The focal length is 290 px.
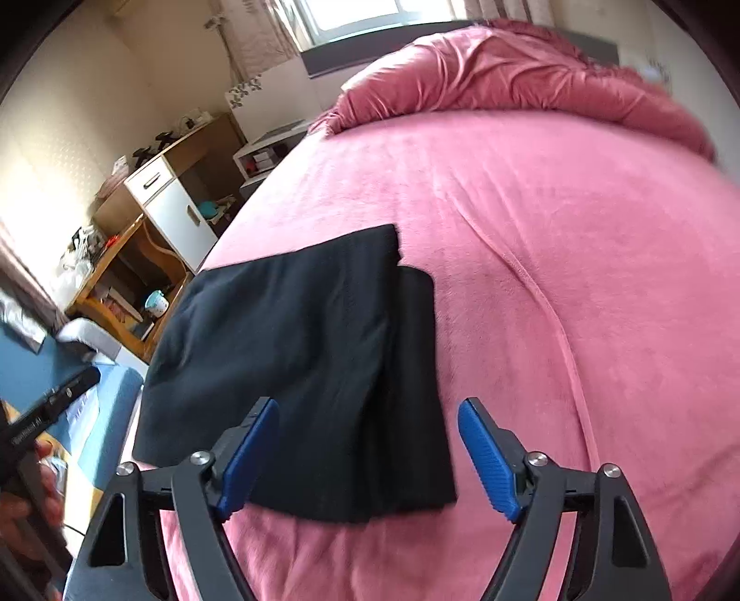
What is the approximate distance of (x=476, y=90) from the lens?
566 millimetres

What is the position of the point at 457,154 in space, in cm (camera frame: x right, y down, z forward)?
(15.5, -28.9, 41.6)

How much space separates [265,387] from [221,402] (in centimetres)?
3.9

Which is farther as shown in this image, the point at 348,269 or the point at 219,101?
the point at 219,101

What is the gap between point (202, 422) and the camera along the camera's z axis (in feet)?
0.567

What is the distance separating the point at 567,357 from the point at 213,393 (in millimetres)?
262

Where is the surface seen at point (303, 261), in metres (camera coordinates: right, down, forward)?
(-0.048, -0.044, 0.203)

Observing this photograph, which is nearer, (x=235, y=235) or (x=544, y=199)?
(x=544, y=199)

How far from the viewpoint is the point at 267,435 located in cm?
9.7

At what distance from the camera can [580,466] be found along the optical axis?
0.415 feet

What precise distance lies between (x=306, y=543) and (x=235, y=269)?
238 millimetres

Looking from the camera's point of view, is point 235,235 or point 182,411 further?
point 235,235

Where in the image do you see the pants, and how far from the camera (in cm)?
[323, 361], 17.3 cm

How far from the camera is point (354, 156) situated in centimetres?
52.5

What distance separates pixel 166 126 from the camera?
1222 mm

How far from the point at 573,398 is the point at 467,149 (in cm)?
45.0

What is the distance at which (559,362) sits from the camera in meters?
0.175

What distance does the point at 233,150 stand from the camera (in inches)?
57.30
